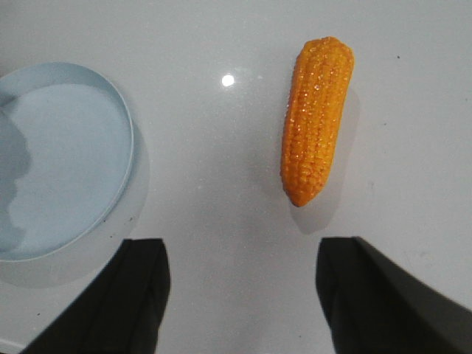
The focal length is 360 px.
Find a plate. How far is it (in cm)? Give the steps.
Position in the image: (66, 125)
Edges: (66, 63), (66, 245)
Apparent span = 245 - 63 = 182 px
Actual span ~ 17.5 cm
Distance = focal length * actual span / apparent span = 360 * 17.5 / 182 = 34.6 cm
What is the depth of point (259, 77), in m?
0.34
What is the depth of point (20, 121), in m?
0.36
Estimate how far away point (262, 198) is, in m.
0.30
